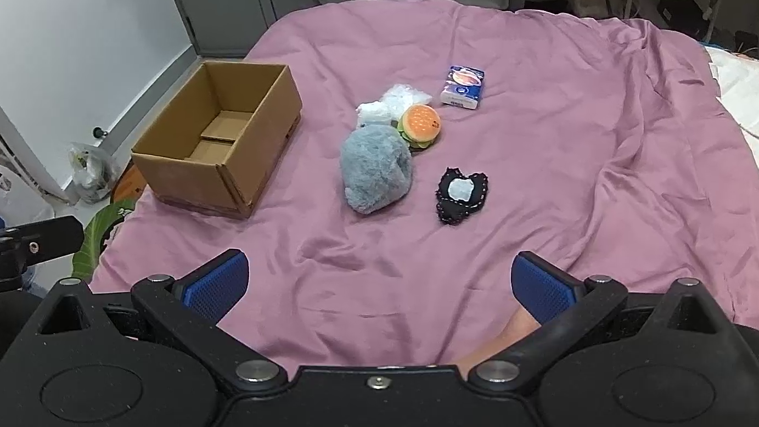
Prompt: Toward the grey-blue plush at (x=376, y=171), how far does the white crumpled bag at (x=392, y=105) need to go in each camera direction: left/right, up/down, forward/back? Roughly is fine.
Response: Left: 0.02 m, down: 0.08 m, back: 0.12 m.

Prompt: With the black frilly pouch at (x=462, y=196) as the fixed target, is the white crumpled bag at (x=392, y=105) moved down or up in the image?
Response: Down.

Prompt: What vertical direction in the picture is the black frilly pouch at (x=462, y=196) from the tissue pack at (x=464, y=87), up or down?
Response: Down.

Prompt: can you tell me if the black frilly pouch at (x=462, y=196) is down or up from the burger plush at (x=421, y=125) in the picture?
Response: Down.

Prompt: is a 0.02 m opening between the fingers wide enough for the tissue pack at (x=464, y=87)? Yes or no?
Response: No.

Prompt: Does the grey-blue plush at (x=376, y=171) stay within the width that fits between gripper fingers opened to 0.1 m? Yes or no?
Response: Yes.

